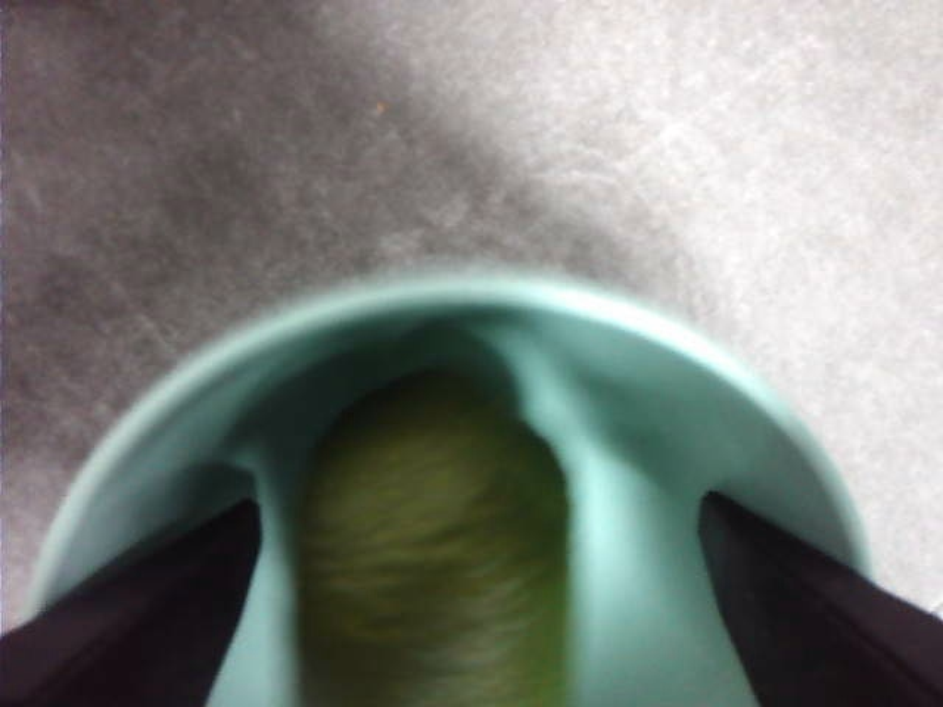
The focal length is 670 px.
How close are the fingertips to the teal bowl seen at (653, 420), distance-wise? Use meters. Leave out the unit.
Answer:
0.038
